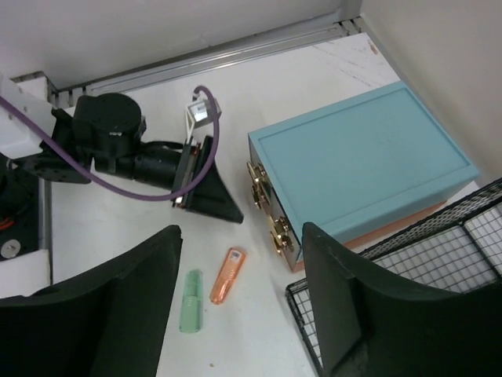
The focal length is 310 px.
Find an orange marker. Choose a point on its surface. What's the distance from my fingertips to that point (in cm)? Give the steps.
Where the fingertips would meet: pixel (241, 230), depth ≈ 14.9 cm
Orange marker: pixel (236, 255), depth ≈ 46.1 cm
Forward = object depth - fingertip depth = 46.1 - 14.9 = 31.2 cm
Right of the fingertips ≈ -1.9 cm
Down from the fingertips ≈ 7.7 cm
Distance = √(forward² + right² + down²) = √(31.2² + (-1.9)² + 7.7²) = 32.2 cm
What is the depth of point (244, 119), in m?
0.590
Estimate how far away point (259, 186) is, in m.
0.411
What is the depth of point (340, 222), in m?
0.337
